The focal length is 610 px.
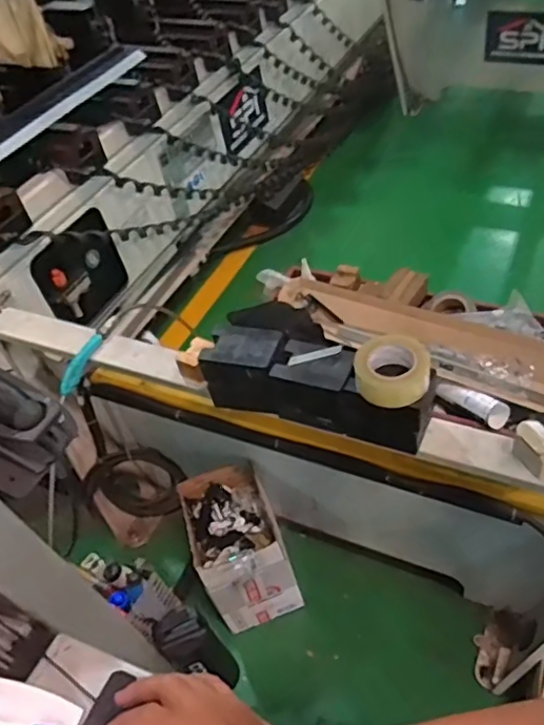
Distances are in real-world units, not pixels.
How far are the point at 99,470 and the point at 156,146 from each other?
1220 mm

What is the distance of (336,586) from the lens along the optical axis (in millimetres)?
1669

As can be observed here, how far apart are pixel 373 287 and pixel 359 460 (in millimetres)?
429

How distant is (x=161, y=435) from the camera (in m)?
1.800

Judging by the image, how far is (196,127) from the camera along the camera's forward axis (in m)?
2.574

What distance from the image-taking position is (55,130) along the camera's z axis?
1953 mm

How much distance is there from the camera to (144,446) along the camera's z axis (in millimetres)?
1881

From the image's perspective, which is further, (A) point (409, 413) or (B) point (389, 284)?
(B) point (389, 284)

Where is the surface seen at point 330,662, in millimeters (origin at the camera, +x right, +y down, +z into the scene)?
(166, 821, 1609)

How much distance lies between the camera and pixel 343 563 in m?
1.678

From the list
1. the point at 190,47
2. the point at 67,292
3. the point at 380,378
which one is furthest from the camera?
the point at 190,47

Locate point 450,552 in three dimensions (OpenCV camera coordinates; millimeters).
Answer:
(452, 478, 1457)

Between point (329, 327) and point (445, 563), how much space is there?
692 millimetres

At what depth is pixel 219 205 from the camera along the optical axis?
2.828 metres

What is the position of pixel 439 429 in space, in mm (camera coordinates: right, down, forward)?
(321, 129, 1122)

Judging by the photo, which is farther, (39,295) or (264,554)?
(39,295)

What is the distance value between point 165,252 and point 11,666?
83.84 inches

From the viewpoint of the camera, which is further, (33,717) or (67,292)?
(67,292)

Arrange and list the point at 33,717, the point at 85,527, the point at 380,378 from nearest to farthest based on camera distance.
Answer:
1. the point at 33,717
2. the point at 380,378
3. the point at 85,527

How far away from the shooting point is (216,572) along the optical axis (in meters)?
1.422

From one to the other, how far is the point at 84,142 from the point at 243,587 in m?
1.413

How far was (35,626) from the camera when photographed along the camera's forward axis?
672 millimetres

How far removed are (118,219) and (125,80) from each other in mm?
467
